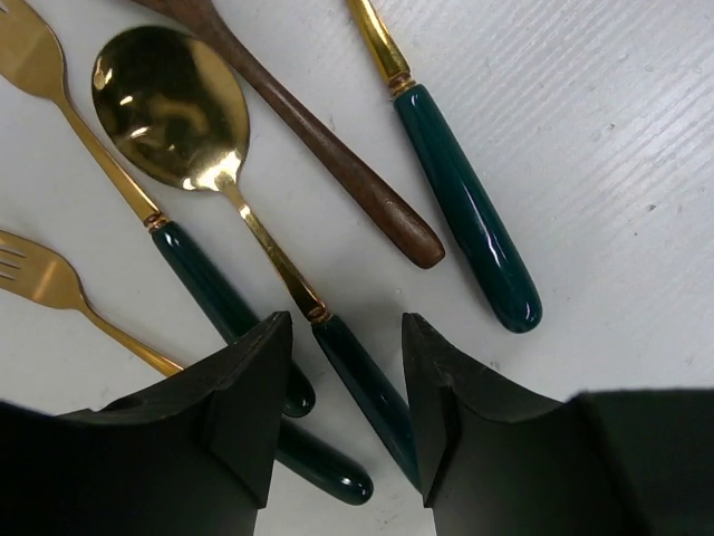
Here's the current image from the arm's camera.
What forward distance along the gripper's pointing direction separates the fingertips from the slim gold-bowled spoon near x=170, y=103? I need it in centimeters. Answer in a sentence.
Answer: Ignoring sideways offset, the slim gold-bowled spoon near x=170, y=103 is ahead of the fingertips along the approach axis by 4.1cm.
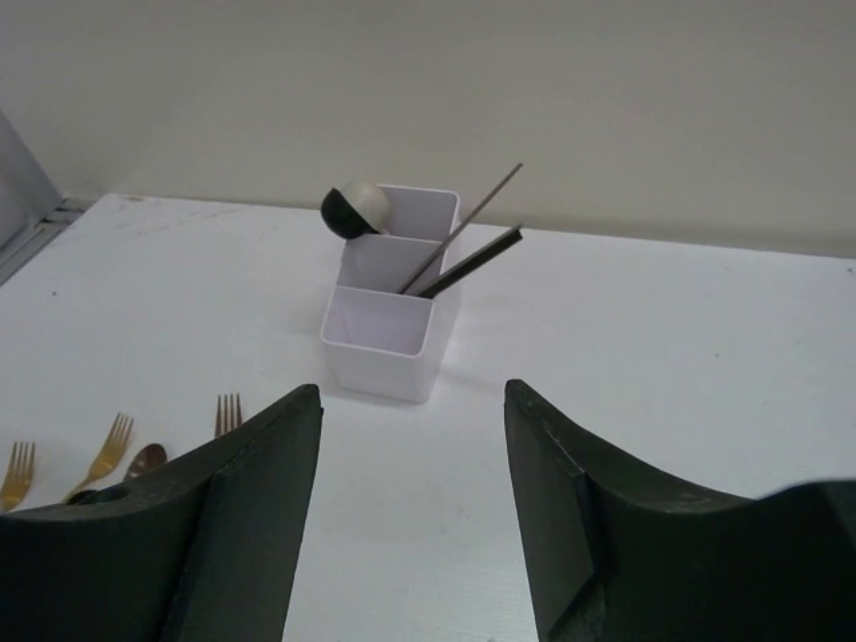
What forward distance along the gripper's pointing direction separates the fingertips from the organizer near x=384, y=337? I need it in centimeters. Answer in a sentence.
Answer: Ignoring sideways offset, the organizer near x=384, y=337 is ahead of the fingertips along the approach axis by 22.9cm.
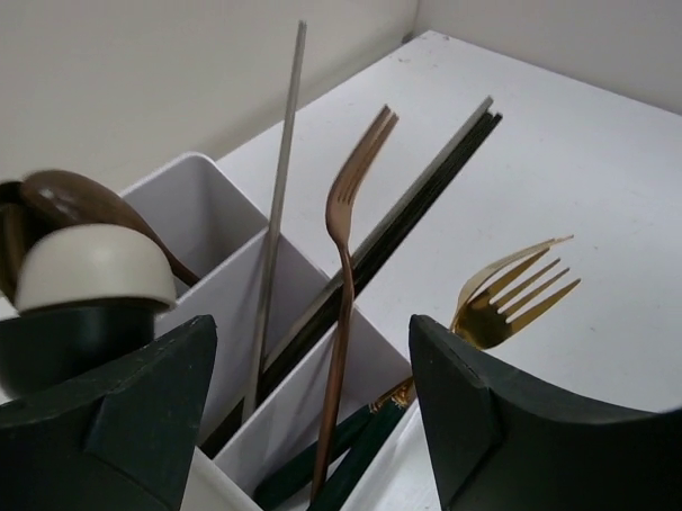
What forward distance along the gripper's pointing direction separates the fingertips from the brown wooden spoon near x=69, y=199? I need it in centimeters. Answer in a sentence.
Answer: Ignoring sideways offset, the brown wooden spoon near x=69, y=199 is ahead of the fingertips along the approach axis by 3.3cm.
